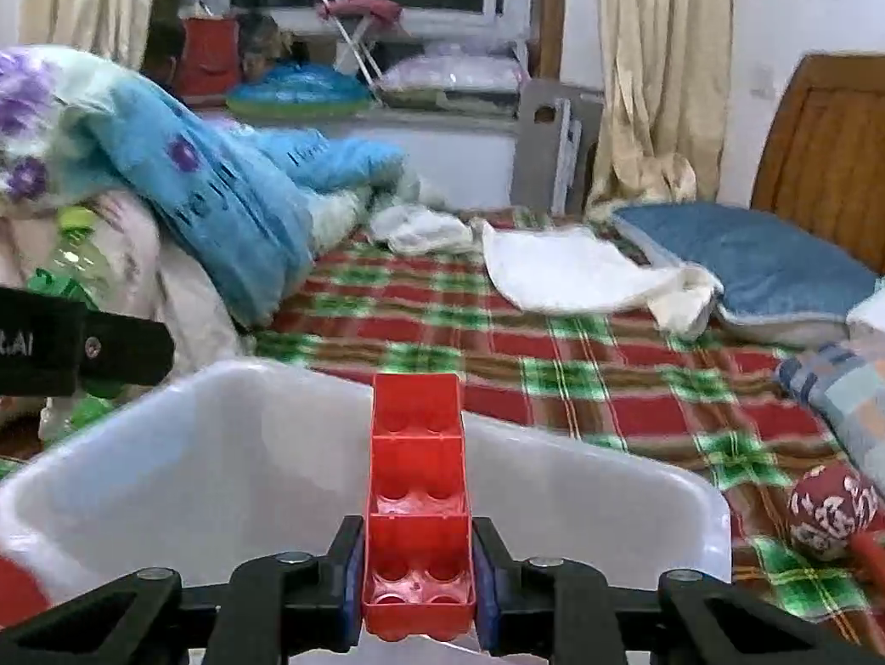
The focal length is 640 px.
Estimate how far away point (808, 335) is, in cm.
75.9
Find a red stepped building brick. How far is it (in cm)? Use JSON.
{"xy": [417, 493], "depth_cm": 13.6}
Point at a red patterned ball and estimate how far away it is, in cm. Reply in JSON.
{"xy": [833, 510], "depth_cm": 38.1}
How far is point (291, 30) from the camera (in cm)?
228.7
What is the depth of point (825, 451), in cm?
53.4
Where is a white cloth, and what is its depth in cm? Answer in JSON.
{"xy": [578, 270], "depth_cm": 96.4}
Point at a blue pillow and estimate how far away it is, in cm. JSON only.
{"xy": [748, 270], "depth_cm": 86.3}
